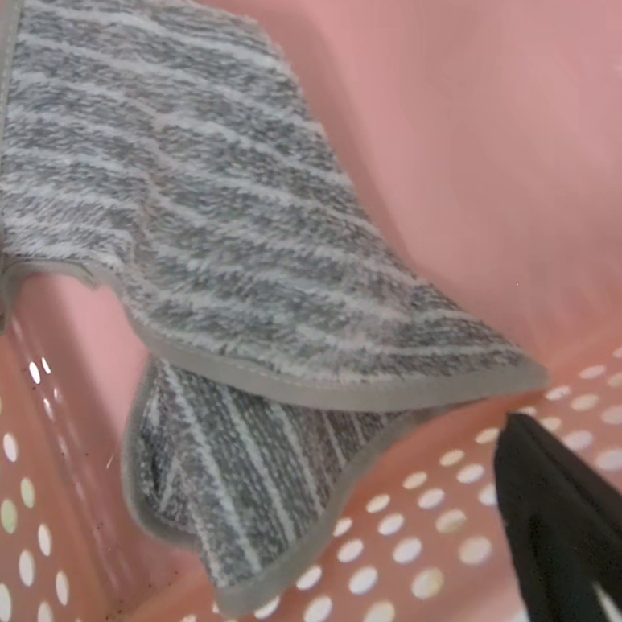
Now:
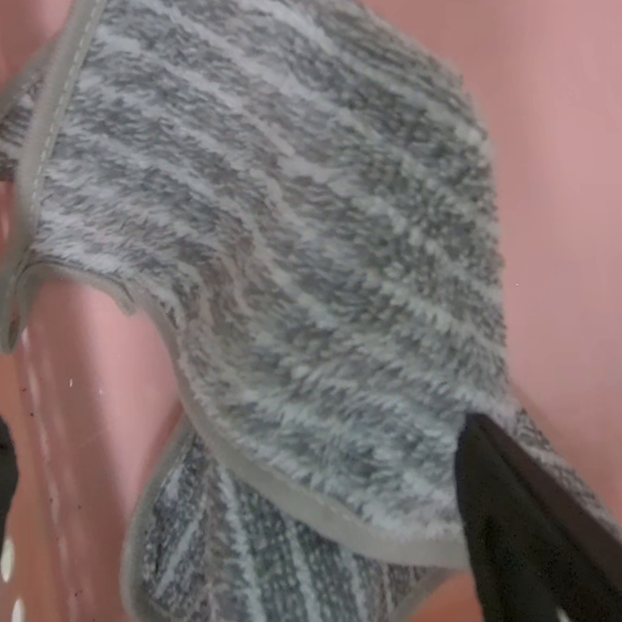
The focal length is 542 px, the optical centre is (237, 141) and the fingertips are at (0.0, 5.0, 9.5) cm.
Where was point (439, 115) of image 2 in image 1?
[243, 54]
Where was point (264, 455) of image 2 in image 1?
[187, 340]
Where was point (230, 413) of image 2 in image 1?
[157, 317]
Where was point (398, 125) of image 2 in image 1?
[218, 70]
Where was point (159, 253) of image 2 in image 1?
[99, 228]
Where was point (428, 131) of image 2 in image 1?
[238, 68]
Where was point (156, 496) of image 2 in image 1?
[141, 424]
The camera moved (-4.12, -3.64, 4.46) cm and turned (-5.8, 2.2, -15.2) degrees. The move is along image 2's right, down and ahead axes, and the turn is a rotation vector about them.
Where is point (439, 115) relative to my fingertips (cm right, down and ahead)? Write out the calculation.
In image 1: (243, 54)
Lens distortion: small
Without the rotation = (243, 54) rotated by (5.8, -2.2, 15.2) degrees = (253, -1)
Parallax in x = 253 - 439 = -186 px
Pixels from centre = 253 - 237 = 16 px
Depth = (focal length × move right - pixels from centre × move ahead) / parallax = (542 × (-4.12) - 16 × 4.46) / (-186) = (-2233.04 - 71.36) / (-186) = -2304.4 / (-186) = 12.4 cm
Right of the camera = (x - centre x) × depth / focal length = (439 - 237) × 12.4 / 542 = 4.6 cm
Down from the camera = (y - centre y) × depth / focal length = (115 - 141) × 12.4 / 542 = -0.6 cm
From the fingertips = (right, down, depth) - fingertips = (4.6, -0.6, 12.4) - (0.0, 5.0, 9.5) = (4.6, -5.6, 2.9) cm
Between the fingers? no
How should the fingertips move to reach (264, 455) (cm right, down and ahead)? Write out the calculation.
In image 1: (187, 340)
Lens distortion: small
Without the rotation = (187, 340) rotated by (5.8, -2.2, 15.2) degrees = (126, 259)
Parallax in y = 259 - 455 = -196 px
Pixels from centre = 259 - 141 = 118 px
Depth = (focal length × move down - pixels from centre × move ahead) / parallax = (542 × (-3.64) - 118 × 4.46) / (-196) = (-1972.88 - 526.28) / (-196) = -2499.16 / (-196) = 12.8 cm
Right of the camera ≈ 0.6 cm
Down from the camera ≈ 7.0 cm
From the fingertips = (right, down, depth) - fingertips = (0.6, 7.0, 12.8) - (0.0, 5.0, 9.5) = (0.6, 2.0, 3.3) cm
Between the fingers? no
